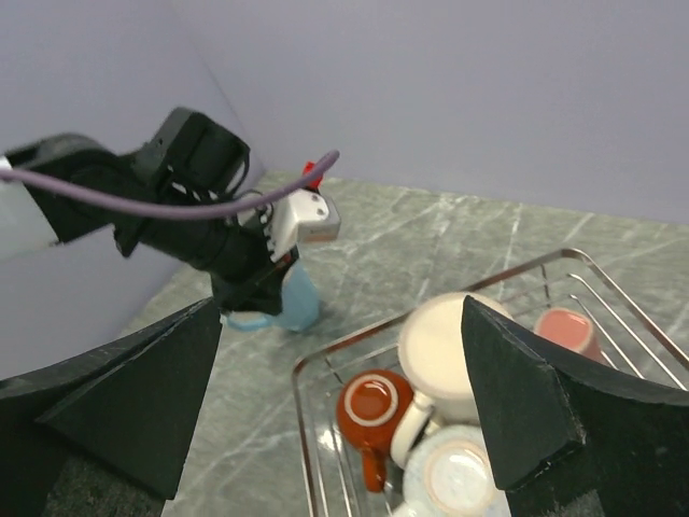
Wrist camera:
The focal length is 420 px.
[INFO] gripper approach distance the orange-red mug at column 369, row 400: 71 mm
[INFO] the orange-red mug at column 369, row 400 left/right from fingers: 21 mm right
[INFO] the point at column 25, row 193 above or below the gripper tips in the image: Above
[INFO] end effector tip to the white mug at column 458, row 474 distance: 225 mm
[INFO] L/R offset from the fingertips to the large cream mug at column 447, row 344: 84 mm right
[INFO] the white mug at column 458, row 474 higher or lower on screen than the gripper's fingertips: Lower
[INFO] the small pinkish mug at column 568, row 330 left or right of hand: Right
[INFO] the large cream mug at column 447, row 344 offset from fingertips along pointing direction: 90 mm
